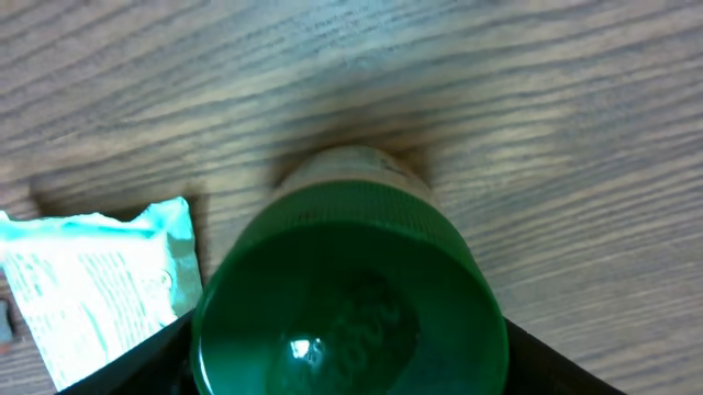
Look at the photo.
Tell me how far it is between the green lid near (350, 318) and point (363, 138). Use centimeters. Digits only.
8.8

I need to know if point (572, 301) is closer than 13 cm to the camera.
Nope.

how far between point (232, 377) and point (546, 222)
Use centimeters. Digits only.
13.7

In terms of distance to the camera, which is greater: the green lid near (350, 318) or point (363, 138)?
point (363, 138)

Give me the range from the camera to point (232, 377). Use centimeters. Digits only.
7.0

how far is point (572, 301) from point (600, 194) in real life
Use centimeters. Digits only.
5.1

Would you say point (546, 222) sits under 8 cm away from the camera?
Nope.

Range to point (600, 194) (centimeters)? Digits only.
14.7

